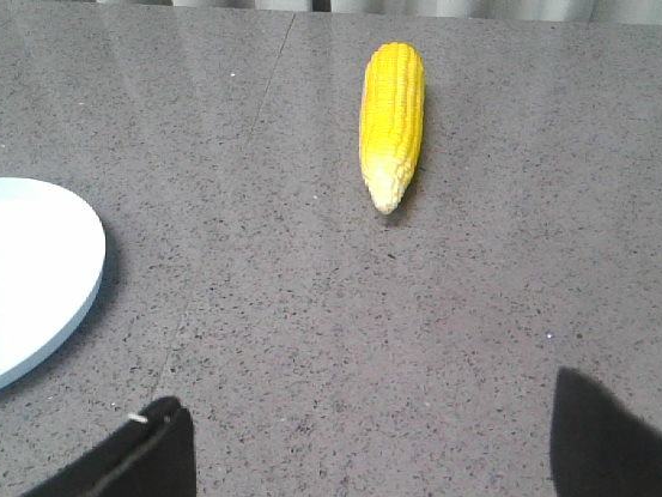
How far is the corn displaced sideways from the gripper fingers? -> 1.7 centimetres right
Along the gripper's axis, how far is the plate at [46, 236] ahead of the jaws? -> 28.1 centimetres
How far do I need to slide sideways to line up with the plate? -> 21.8 centimetres left
how far do I still have to push forward to be even with the corn -> 37.6 centimetres
